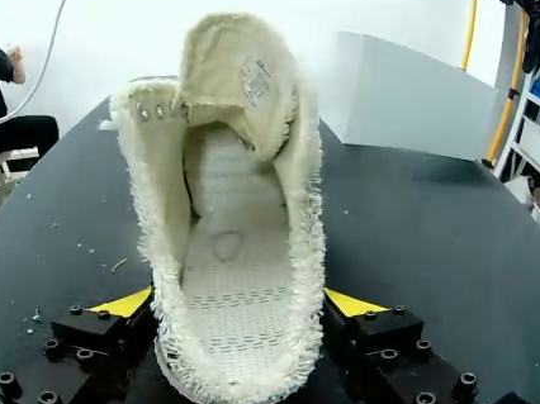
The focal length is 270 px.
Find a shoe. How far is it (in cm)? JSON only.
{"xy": [240, 196], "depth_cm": 17.1}
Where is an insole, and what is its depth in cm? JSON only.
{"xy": [236, 280], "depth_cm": 13.5}
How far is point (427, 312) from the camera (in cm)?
12.9
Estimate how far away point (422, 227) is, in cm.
19.5
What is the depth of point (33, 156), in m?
1.332
